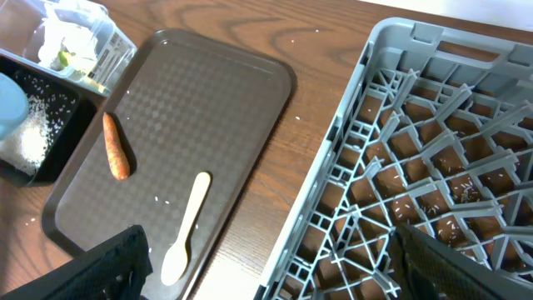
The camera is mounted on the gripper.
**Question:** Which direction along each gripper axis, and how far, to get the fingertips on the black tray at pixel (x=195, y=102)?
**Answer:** 116 millimetres to the left, 46 millimetres down, 366 millimetres forward.

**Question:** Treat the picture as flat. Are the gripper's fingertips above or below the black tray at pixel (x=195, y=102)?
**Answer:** Below.

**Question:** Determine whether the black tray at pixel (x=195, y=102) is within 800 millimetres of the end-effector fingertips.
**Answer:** Yes.

